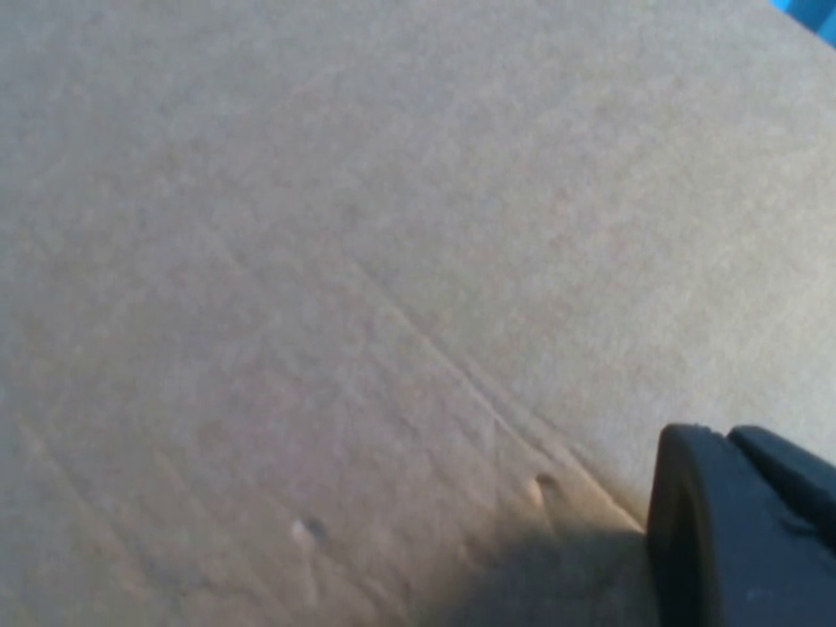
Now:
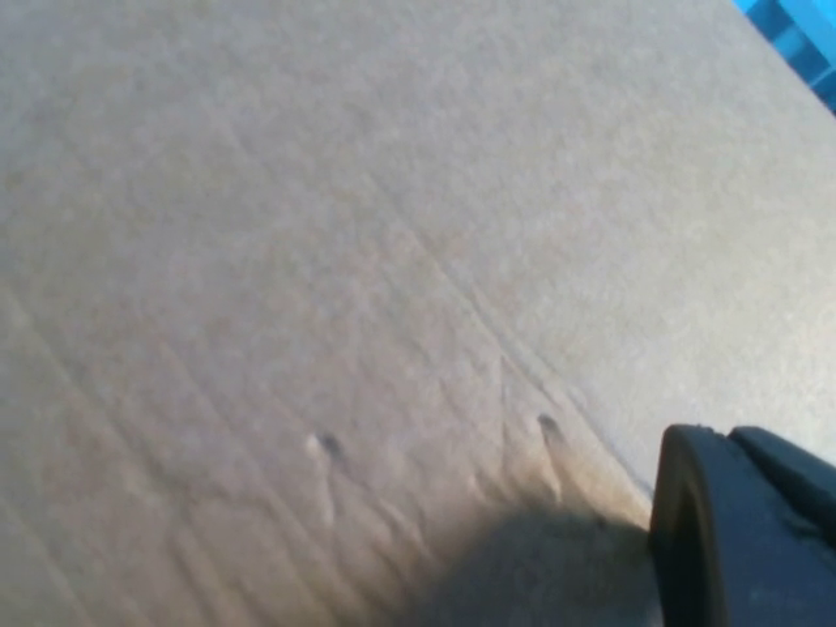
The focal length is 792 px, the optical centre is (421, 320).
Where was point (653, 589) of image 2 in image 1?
on the gripper
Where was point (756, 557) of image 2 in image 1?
on the gripper
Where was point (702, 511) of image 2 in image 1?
on the gripper
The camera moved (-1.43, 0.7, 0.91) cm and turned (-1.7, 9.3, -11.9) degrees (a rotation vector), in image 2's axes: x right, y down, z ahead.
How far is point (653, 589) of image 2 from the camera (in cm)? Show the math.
Match in image 1: it moves with the camera, so can't triangulate
Estimated depth ≈ 11.4 cm
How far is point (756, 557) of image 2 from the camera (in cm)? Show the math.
Match in image 1: it moves with the camera, so can't triangulate
Estimated depth ≈ 8.1 cm
